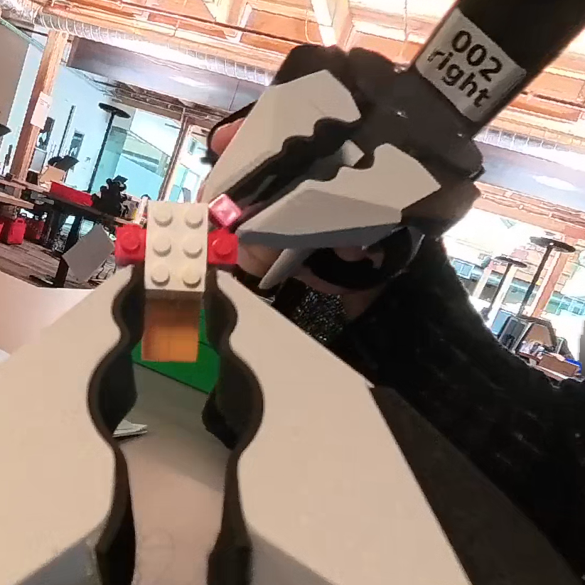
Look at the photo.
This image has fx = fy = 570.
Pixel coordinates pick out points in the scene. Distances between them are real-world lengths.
How far off is the point at [111, 292] from the point at [516, 416]? -> 33.2 cm.
the depth at the point at [516, 416]? -> 38.8 cm.
depth from camera for the point at [376, 436] -> 8.8 cm.
Find the depth of the point at [111, 292]. -> 11.6 cm.
Camera distance of the point at [207, 482]? -> 38.7 cm.
Estimate, in the real 3D scene, the distance from the point at [207, 482] to the point at [376, 436]. -> 32.8 cm.
Say the depth of the point at [513, 45]. -> 25.3 cm.
